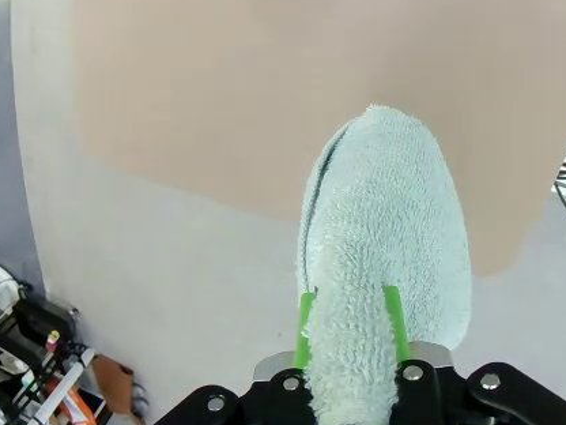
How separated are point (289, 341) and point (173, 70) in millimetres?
1632

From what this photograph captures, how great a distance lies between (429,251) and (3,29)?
2.030 metres

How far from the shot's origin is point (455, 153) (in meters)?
0.497

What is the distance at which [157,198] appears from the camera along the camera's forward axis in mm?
1812

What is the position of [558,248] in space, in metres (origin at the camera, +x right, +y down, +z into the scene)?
(0.852, 0.122, 1.363)

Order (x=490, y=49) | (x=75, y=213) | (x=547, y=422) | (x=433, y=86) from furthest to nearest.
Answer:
(x=75, y=213) > (x=433, y=86) > (x=490, y=49) > (x=547, y=422)

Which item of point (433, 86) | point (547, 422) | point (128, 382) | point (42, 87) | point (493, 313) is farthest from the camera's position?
point (128, 382)

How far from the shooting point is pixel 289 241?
1.725m

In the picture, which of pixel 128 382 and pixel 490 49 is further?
pixel 128 382

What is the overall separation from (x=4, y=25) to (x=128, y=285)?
1.252 meters

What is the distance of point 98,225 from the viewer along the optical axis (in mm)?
2012

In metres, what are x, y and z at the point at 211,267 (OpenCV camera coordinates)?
(-0.280, 0.217, 1.915)

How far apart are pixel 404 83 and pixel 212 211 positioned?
1.347 m

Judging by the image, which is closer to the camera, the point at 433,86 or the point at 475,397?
the point at 475,397

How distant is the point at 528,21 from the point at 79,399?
2857mm

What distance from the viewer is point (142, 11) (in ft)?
1.687

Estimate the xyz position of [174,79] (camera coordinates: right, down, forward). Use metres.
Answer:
(-0.127, -0.153, 0.550)

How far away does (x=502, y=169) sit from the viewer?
1.605 feet

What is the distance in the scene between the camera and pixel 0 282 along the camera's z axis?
2512 mm

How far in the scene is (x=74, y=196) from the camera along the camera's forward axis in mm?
1976

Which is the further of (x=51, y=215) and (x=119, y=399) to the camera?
(x=119, y=399)

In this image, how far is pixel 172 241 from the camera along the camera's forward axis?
1.913m

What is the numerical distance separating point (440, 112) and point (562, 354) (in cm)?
153.3
